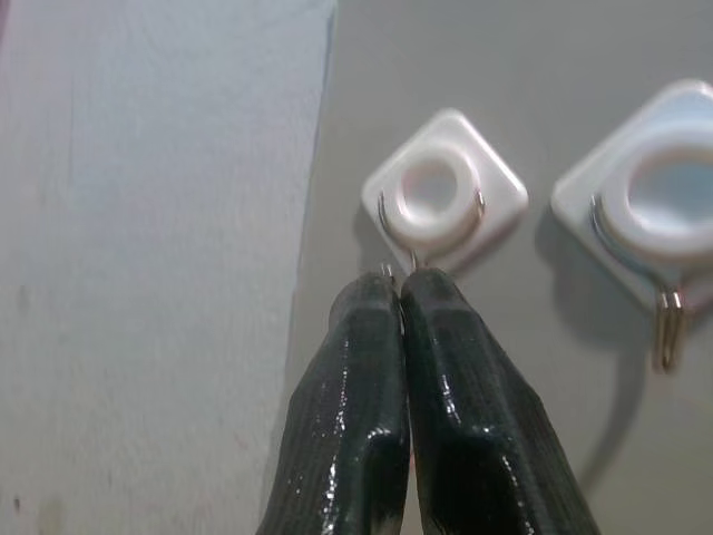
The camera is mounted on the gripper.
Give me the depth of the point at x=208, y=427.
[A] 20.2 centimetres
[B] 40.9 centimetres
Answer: [A] 20.2 centimetres
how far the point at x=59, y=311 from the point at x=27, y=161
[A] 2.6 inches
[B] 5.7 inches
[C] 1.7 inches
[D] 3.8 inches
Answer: [B] 5.7 inches
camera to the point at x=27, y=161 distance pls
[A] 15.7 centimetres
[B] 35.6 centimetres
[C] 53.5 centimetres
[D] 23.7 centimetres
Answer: [B] 35.6 centimetres
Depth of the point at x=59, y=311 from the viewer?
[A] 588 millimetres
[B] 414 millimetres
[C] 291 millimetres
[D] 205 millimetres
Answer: [C] 291 millimetres
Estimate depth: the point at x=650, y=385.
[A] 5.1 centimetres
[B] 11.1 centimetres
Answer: [B] 11.1 centimetres
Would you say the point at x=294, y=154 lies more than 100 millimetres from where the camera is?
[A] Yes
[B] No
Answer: [A] Yes
